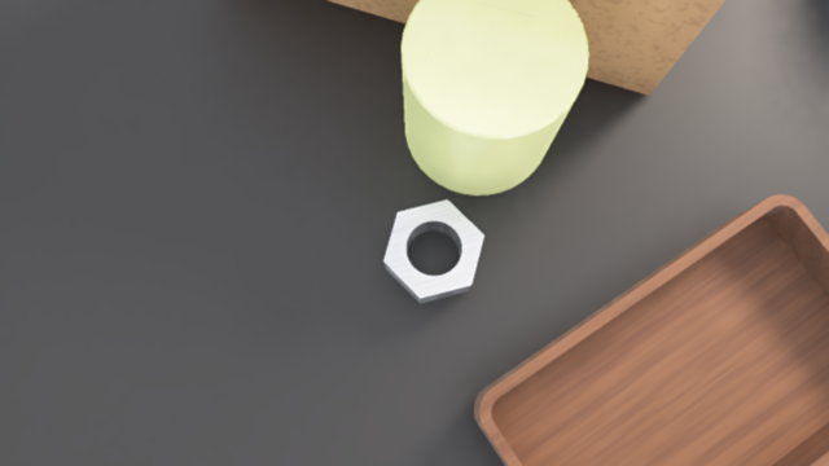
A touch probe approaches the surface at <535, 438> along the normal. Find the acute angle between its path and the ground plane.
90 deg

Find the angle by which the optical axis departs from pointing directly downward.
12 deg

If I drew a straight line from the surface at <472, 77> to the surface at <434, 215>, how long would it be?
5.8 cm

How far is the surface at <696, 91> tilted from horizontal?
0 deg

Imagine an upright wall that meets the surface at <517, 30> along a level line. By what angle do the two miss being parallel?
90 deg

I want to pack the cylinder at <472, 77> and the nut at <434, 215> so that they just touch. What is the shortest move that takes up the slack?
0.9 cm

